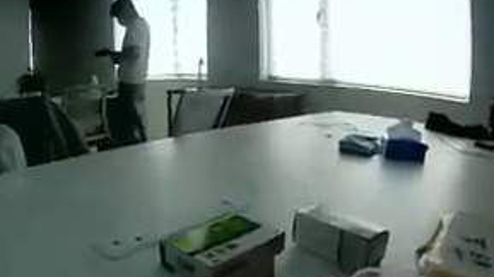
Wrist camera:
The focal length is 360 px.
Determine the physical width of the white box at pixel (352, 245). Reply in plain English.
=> I'd estimate 0.061 m.
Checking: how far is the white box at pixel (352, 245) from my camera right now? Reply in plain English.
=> Estimated at 0.426 m.
